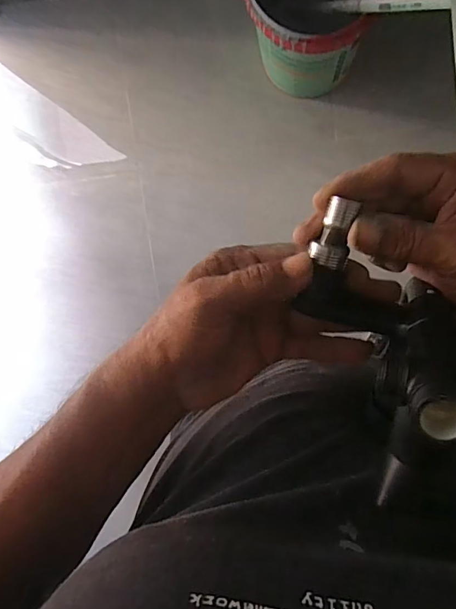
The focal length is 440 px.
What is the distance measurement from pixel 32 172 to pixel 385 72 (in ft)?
3.475

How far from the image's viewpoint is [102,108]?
1.401m

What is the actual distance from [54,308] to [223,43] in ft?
3.239

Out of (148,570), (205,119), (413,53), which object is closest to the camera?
(148,570)

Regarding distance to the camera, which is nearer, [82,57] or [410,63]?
[410,63]

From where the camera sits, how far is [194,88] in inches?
55.31

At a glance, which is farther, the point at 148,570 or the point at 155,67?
the point at 155,67

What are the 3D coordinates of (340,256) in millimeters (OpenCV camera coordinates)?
(67, -29, 260)

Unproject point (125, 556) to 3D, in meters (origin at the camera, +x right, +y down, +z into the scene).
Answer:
(-0.045, 0.113, 0.201)

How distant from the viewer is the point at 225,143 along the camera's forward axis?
135.5cm

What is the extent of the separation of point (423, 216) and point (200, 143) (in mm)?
1197

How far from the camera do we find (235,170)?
1350 mm

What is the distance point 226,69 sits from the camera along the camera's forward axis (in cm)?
140.8

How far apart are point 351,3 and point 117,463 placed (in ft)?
3.383

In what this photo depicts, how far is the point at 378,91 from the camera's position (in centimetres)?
121.1

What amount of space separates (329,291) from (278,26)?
91.4 centimetres

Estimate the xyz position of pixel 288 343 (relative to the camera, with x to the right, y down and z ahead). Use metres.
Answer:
(0.043, 0.027, 0.305)

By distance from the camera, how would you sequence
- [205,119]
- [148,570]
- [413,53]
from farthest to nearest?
[205,119] → [413,53] → [148,570]

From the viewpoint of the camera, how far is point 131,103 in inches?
54.26

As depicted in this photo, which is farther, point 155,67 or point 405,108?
point 155,67

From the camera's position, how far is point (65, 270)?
1.417 meters

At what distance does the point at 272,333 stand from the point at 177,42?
1416 mm

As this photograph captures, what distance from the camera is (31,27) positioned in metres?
1.420
